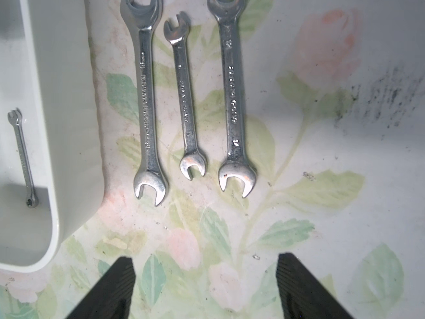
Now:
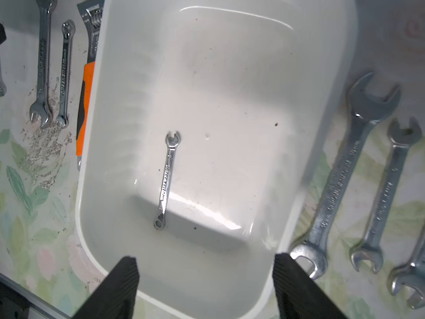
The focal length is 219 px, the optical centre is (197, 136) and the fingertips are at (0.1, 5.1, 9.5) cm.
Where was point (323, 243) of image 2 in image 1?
[156, 164]
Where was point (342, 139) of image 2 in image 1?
[135, 58]
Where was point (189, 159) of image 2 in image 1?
[35, 129]
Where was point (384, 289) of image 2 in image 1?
[220, 189]
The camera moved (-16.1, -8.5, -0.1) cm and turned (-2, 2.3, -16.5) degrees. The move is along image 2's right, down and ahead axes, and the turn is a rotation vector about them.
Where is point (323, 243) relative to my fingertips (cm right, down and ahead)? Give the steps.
Match in image 1: (156, 164)
Lens distortion: small
Corrected for the turn = (156, 164) rotated by (2, -2.3, 16.5) degrees = (142, 142)
Shift in x = 142 - 323 = -181 px
Pixels from centre = 142 - 197 = -55 px
Depth = (focal length * move right - pixels from centre * move ahead) / shift = (219 * (-16.1) - (-55) * (-0.1)) / (-181) = (-3525.9 - 5.5) / (-181) = -3531.4 / (-181) = 19.5 cm
Right of the camera ≈ 11.2 cm
Down from the camera ≈ 9.0 cm
Offset = (right, down, depth) - fingertips = (11.2, 9.0, 19.5) - (0.1, 5.1, 9.5) = (11.1, 3.9, 10.0) cm
Is that point where the fingertips would close? no
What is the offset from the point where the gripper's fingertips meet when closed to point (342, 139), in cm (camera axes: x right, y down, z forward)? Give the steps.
Match in image 1: (135, 58)
Lens distortion: small
Corrected for the turn = (135, 58) rotated by (2, -2.3, 16.5) degrees = (151, 32)
Shift in x = 151 - 342 = -191 px
Pixels from centre = 151 - 197 = -46 px
Depth = (focal length * move right - pixels from centre * move ahead) / shift = (219 * (-16.1) - (-46) * (-0.1)) / (-191) = (-3525.9 - 4.6) / (-191) = -3530.5 / (-191) = 18.5 cm
Right of the camera = (x - centre x) * depth / focal length = (342 - 197) * 18.5 / 219 = 12.2 cm
Down from the camera = (y - centre y) * depth / focal length = (139 - 136) * 18.5 / 219 = 0.3 cm
Offset = (right, down, depth) - fingertips = (12.2, 0.3, 18.5) - (0.1, 5.1, 9.5) = (12.1, -4.8, 9.0) cm
Is that point where the fingertips would close? no
